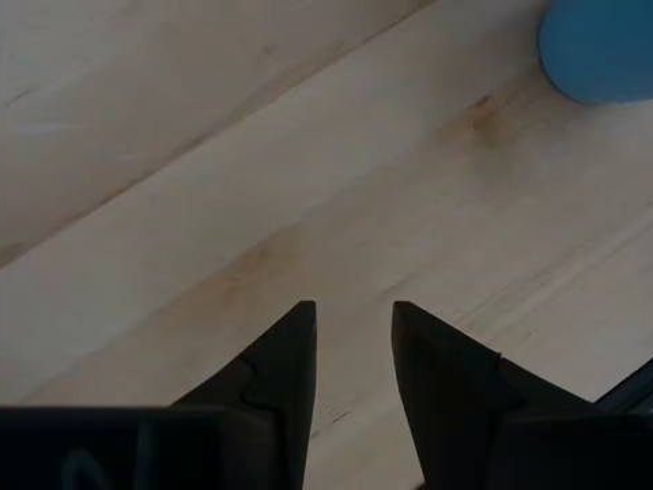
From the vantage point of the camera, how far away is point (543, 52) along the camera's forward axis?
7.70 inches

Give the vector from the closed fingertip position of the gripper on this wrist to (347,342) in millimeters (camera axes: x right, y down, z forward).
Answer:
(2, 22, 81)

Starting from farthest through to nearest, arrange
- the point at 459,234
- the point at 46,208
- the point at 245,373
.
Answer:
the point at 459,234
the point at 46,208
the point at 245,373

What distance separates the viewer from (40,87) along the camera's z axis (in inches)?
6.56

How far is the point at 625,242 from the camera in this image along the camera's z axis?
0.209 metres

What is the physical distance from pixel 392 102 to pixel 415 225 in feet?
0.175

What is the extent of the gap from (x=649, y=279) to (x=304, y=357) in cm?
20.7

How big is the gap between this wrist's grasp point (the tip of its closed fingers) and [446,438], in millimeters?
40

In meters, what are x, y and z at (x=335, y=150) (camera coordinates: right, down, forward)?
(0.004, -0.040, 0.186)

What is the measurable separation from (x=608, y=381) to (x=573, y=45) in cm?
15.2

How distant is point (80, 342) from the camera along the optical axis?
17.3 centimetres

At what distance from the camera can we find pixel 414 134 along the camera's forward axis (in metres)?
0.191

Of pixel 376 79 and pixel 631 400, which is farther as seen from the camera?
pixel 631 400

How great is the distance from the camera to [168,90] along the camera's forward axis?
0.174m

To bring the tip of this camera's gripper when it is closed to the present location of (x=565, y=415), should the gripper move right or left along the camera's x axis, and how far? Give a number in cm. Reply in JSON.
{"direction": "right", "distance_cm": 2.4}

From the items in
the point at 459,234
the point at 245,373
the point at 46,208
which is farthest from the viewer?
the point at 459,234

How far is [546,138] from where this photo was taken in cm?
20.1

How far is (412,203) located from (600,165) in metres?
0.092

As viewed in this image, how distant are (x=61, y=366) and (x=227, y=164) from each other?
105 millimetres

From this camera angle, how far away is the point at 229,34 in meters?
0.177

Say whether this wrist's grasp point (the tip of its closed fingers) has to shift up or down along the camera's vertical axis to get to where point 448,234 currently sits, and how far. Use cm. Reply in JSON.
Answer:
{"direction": "up", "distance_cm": 2.5}

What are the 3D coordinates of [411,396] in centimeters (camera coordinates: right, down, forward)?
(1.7, 3.1, 9.0)

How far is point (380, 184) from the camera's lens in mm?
189

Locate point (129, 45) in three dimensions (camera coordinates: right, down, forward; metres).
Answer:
(-0.077, -0.079, 0.171)

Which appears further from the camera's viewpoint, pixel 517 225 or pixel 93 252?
pixel 517 225

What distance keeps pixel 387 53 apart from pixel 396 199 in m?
0.062

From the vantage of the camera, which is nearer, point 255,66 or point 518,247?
point 255,66
